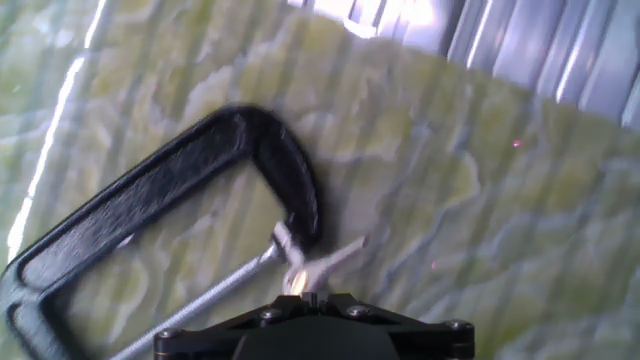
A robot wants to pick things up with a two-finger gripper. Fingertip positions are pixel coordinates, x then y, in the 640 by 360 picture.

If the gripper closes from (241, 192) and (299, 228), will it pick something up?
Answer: No

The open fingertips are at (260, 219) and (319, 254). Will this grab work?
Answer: No

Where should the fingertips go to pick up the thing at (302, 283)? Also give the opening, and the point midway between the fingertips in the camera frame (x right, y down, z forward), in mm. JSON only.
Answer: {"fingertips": [[311, 238], [327, 284]], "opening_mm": 38, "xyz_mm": [-3, 66, 349]}

